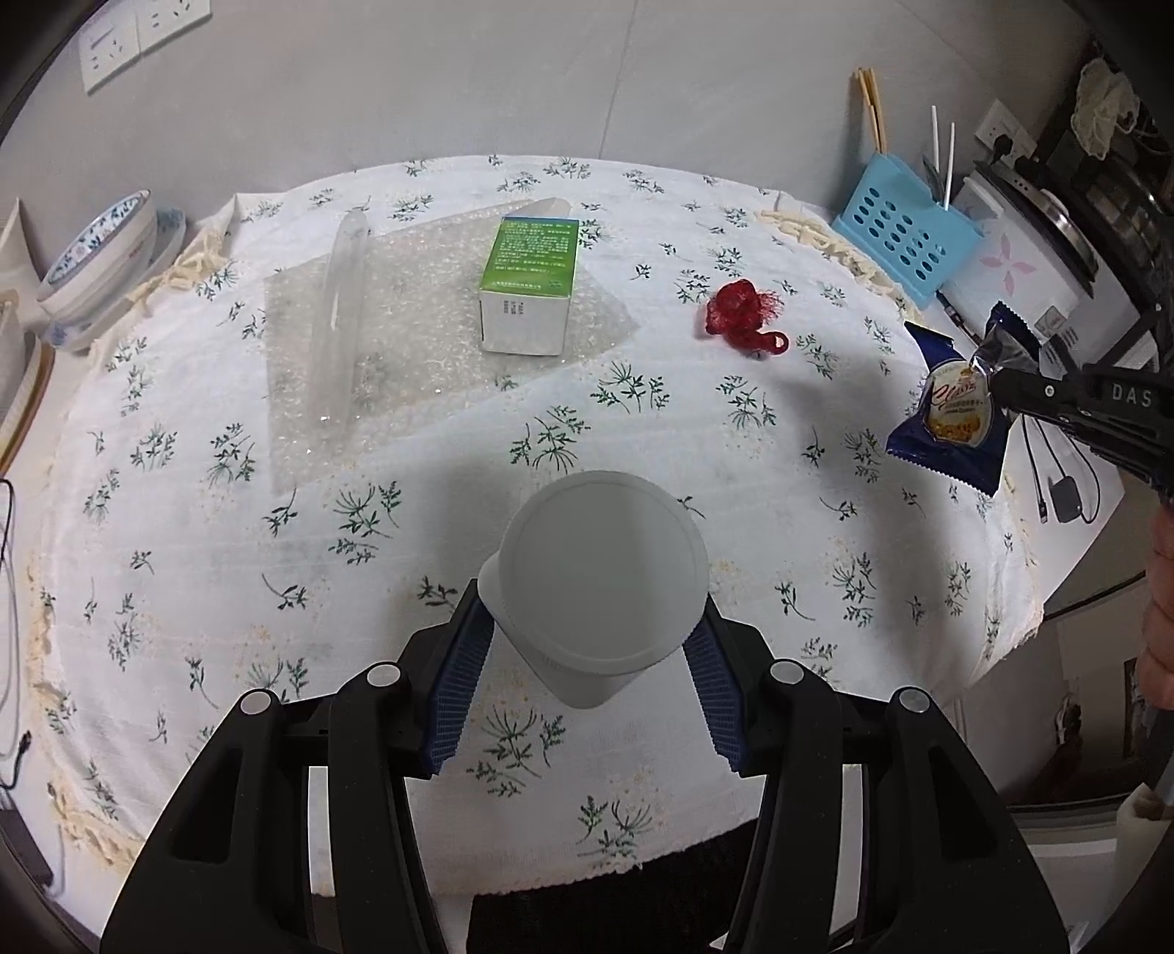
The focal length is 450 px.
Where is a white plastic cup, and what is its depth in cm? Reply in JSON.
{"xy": [596, 581], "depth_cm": 8.1}
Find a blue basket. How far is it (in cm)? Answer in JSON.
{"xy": [894, 220], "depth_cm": 35.8}
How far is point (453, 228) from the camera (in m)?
0.309
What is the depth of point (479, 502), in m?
0.218
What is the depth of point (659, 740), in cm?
18.0
